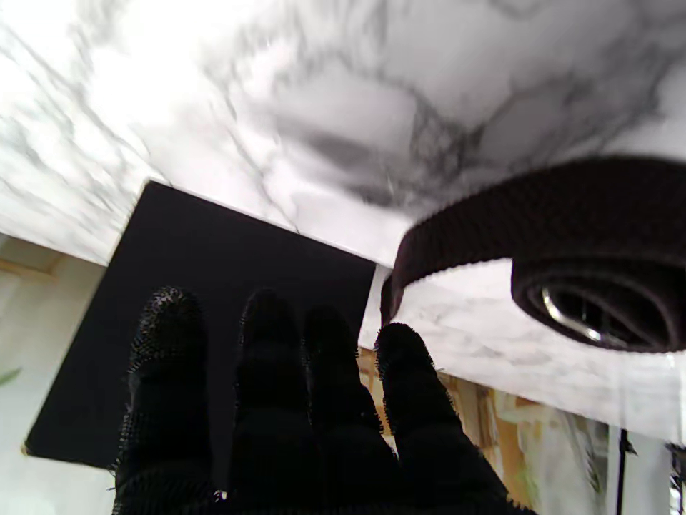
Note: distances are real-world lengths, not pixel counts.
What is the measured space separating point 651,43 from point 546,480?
133.3 cm

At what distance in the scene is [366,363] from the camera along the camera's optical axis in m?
0.799

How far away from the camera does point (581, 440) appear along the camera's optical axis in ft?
4.098

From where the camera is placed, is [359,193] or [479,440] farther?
[479,440]

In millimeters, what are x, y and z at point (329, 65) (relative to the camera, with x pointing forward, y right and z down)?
(115, -4, -56)

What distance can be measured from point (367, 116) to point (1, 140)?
0.221 m

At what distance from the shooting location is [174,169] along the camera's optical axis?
8.08 inches

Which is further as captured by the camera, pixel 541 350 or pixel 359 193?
pixel 541 350

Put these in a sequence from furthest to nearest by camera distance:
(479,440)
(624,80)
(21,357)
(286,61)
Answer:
(479,440)
(21,357)
(286,61)
(624,80)

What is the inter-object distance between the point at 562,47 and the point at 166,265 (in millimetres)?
198

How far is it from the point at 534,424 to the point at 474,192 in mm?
1241

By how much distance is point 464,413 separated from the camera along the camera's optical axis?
0.947 m

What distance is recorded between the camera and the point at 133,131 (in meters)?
0.180

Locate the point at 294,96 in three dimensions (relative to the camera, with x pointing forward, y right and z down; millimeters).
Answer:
(132, -16, -54)

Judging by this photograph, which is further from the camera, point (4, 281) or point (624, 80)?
point (4, 281)

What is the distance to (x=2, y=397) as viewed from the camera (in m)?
0.511

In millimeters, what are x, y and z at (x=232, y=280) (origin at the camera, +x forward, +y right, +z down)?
(220, -61, 13)

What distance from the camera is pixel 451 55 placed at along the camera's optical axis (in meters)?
0.102

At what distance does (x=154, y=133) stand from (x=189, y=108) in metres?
0.034

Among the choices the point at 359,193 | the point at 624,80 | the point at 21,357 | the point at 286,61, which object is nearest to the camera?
the point at 624,80

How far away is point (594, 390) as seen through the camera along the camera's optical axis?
486 mm

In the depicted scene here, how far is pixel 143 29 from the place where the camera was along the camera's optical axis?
0.122 metres

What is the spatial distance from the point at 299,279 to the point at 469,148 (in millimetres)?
132
